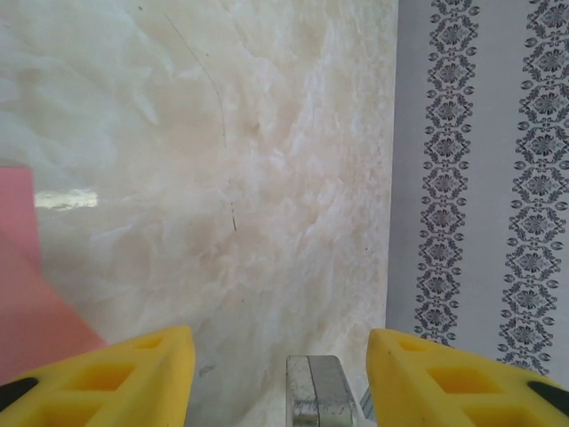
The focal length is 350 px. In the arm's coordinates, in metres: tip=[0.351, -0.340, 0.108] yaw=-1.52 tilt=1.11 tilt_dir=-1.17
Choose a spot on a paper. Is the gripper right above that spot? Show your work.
Paper: at (28, 310)
Where the gripper would land: (76, 286)
Gap right in the image ≈ -0.017 m
Gap up in the image ≈ -0.003 m
Image right, in the arm's axes = (cos(yaw), sin(yaw)) = (cos(-1.52), sin(-1.52)) = (0.051, -0.999)
Image up, in the arm's axes = (-sin(yaw), cos(yaw)) = (0.999, 0.051)
Move = gap right × image right + gap up × image up = -0.017 × (0.051, -0.999) + (-0.003) × (0.999, 0.051) = (-0.004, 0.017) m
New position = tip + move = (0.351, -0.340) + (-0.004, 0.017) = (0.347, -0.323) m
Length of the move = √((-0.004)² + 0.017²) = 0.017 m
Lined up (within 0.02 m)? 0.017 < 0.02, so yes
